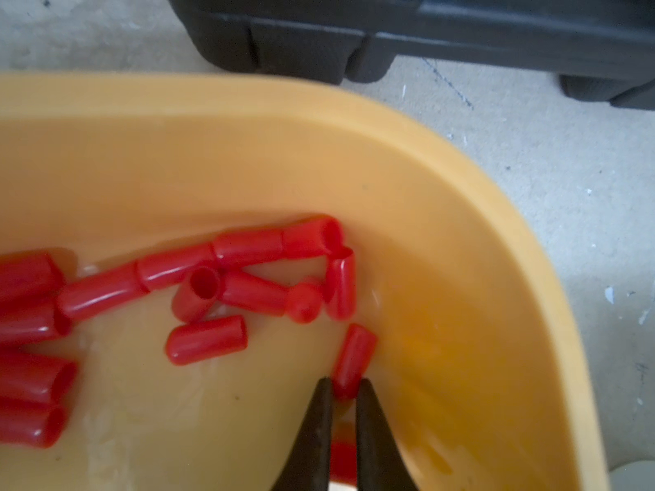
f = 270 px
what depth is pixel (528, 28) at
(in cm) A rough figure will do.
Around 8 centimetres.
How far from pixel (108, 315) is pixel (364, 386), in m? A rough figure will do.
Around 0.08 metres.
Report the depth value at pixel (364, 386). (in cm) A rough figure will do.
Around 9 centimetres.
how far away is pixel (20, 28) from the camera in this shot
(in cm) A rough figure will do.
Around 10 centimetres.
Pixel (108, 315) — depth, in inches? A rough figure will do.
Around 4 inches.
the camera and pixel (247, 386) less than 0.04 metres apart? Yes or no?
No.
